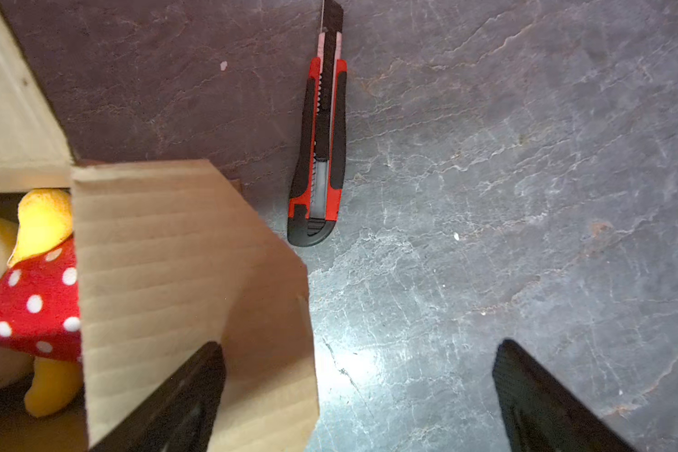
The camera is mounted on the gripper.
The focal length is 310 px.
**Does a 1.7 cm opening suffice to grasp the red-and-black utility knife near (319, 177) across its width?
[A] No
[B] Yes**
[A]

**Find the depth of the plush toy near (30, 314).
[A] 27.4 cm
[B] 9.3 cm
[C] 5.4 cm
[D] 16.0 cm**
[D]

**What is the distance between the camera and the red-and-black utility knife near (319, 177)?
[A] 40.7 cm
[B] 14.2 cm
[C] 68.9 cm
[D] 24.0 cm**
[D]

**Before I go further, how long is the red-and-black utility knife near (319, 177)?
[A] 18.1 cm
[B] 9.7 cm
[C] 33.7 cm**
[A]

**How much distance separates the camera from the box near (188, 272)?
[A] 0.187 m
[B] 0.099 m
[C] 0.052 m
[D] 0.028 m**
[B]

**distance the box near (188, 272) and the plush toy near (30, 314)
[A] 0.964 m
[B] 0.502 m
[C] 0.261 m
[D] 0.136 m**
[D]

